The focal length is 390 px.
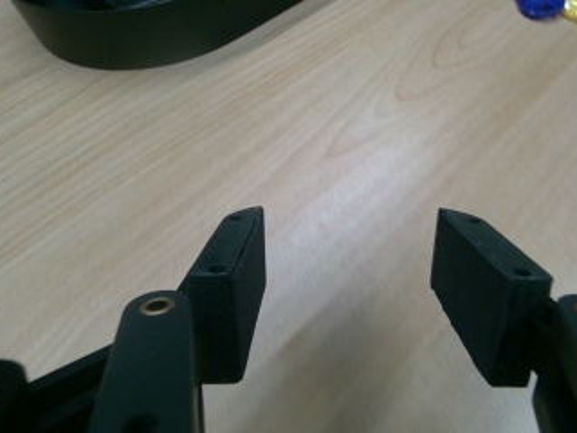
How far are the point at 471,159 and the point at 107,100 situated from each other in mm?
170

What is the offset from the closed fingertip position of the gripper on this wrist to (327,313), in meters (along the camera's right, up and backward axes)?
(-0.004, -0.024, -0.013)

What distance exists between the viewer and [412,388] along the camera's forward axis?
4.37 inches

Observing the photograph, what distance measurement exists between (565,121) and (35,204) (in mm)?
222

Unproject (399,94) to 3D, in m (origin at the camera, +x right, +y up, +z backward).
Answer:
(0.051, 0.056, -0.178)

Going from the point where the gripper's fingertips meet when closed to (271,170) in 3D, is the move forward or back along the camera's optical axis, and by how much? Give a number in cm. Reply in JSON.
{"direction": "forward", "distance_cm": 4.8}

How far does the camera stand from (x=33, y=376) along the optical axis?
0.124 m

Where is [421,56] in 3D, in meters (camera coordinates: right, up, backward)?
(0.066, 0.080, -0.191)

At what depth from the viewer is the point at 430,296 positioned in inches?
4.92

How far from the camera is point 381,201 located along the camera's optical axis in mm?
147

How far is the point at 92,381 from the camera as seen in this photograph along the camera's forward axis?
6.7 cm

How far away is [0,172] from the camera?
0.571 ft

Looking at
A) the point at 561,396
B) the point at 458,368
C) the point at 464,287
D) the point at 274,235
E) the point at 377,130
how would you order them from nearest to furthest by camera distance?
the point at 561,396, the point at 464,287, the point at 458,368, the point at 274,235, the point at 377,130

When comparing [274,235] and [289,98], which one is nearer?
[274,235]

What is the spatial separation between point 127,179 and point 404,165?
11.4 centimetres

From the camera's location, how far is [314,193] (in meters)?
0.152

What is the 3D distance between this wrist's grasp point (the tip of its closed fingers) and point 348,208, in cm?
3.6

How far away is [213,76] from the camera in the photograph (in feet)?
0.646

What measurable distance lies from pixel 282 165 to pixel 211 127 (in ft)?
0.132

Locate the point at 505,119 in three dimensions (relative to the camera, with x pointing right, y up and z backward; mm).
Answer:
(94, 42, -163)

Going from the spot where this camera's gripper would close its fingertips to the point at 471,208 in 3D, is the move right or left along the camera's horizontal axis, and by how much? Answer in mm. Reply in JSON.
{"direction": "right", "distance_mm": 51}

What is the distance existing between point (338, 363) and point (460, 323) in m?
0.045

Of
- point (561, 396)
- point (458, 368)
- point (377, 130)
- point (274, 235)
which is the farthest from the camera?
point (377, 130)

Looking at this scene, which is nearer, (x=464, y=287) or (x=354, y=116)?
(x=464, y=287)

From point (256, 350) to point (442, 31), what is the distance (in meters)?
0.184

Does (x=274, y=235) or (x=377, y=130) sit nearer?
(x=274, y=235)

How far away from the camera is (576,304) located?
0.209 ft
